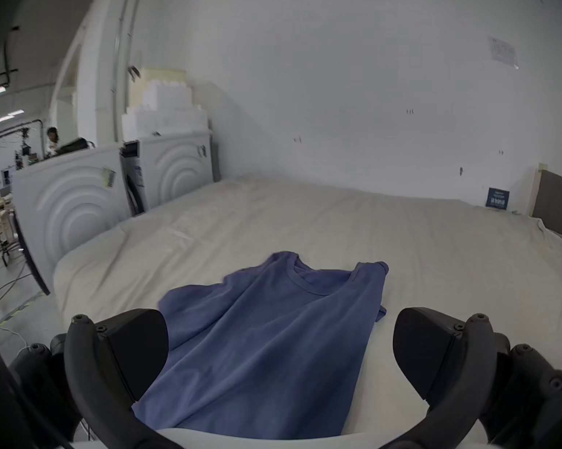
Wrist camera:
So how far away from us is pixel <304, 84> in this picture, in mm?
Somewhere near 988mm.
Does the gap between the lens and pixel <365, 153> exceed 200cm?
No
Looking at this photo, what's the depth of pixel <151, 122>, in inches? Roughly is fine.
34in.
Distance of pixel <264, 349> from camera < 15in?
Yes
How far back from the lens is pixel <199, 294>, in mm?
Approximately 380mm.
